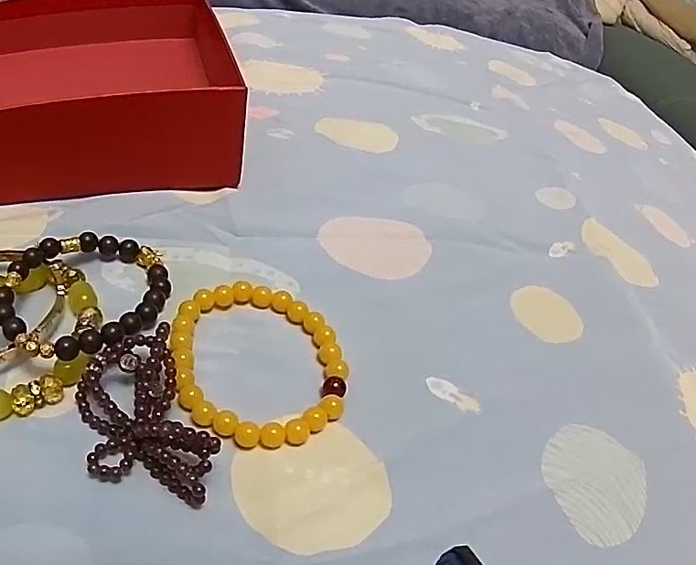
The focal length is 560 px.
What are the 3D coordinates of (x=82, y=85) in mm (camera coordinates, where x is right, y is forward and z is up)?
(-163, 330, 138)

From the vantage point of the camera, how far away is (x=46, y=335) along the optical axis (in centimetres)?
16.9

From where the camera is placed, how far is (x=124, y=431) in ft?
0.48

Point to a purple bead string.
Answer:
(147, 442)

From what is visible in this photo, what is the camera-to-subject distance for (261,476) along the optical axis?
0.496 feet

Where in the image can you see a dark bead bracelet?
(110, 250)

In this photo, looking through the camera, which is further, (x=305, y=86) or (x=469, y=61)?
(x=469, y=61)

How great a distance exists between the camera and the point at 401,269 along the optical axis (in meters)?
0.23

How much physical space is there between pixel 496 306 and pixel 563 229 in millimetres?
96

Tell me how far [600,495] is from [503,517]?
0.142 ft

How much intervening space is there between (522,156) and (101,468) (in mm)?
316

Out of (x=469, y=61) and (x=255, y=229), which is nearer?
(x=255, y=229)

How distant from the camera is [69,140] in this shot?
8.36 inches

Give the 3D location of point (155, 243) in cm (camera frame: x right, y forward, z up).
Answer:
(-7.6, 21.7, 1.7)

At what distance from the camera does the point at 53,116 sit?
203mm

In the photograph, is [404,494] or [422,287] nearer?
[404,494]

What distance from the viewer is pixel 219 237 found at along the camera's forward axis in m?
0.23

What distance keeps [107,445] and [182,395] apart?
2.8 cm

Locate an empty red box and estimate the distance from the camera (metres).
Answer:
(20, 166), 0.212 metres

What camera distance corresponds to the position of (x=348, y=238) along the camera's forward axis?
244 millimetres

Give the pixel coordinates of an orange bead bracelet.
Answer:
(254, 363)
